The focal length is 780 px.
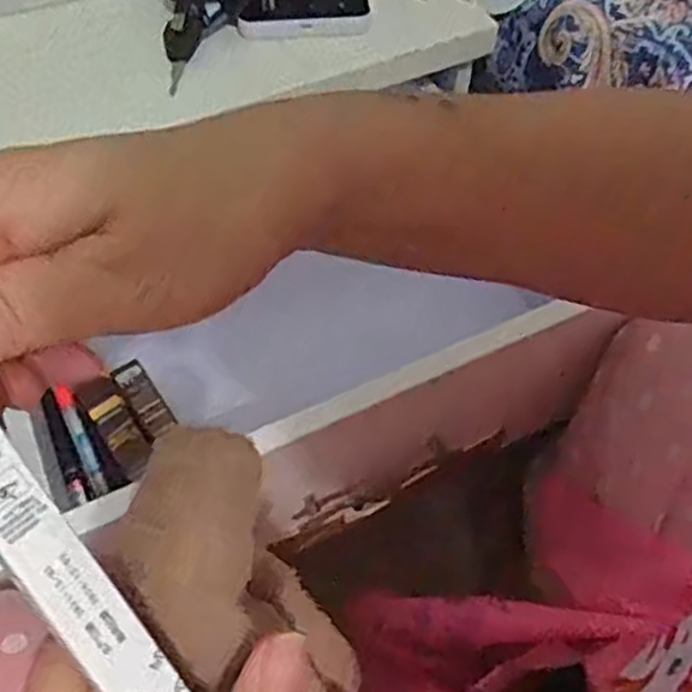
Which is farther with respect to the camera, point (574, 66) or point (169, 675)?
point (574, 66)

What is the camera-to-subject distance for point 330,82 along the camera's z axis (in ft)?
1.936

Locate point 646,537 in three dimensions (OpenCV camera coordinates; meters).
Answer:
(0.185, 0.116, 0.498)

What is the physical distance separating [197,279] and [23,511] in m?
0.066

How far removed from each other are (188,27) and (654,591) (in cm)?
50.4

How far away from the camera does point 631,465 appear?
528 mm

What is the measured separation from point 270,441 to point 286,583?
0.653ft

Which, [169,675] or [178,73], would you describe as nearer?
[169,675]

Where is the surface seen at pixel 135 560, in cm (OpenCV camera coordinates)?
(-5.7, 5.7, 21.5)

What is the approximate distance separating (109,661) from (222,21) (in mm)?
521

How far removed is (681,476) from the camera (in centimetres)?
48.9

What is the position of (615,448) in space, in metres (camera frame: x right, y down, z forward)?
(0.183, 0.068, 0.544)

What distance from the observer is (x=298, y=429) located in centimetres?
45.4

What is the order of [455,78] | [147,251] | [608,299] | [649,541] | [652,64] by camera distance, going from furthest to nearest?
1. [455,78]
2. [652,64]
3. [649,541]
4. [608,299]
5. [147,251]

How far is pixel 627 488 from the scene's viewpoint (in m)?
0.524

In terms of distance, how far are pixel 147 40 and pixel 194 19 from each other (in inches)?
1.57

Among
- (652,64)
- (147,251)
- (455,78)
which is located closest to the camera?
(147,251)

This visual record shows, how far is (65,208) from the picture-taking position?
0.173 meters

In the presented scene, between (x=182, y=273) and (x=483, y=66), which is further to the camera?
(x=483, y=66)

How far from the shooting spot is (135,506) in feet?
0.713

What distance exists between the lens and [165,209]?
17.6 centimetres

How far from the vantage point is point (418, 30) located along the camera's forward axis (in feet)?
1.954

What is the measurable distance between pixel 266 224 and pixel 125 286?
0.119ft
